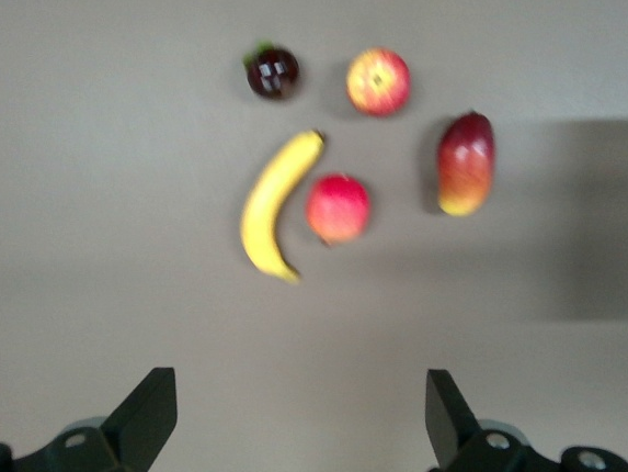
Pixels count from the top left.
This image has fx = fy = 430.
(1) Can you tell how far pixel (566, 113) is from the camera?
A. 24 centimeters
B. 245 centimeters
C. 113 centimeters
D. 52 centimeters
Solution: D
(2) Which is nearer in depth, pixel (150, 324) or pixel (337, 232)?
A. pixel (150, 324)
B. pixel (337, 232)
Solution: B
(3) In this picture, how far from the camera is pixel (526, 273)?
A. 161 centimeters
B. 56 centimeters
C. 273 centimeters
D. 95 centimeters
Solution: B
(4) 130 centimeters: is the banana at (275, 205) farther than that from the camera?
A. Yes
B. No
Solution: B
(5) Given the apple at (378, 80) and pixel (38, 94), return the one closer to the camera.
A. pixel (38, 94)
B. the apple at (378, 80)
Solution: B
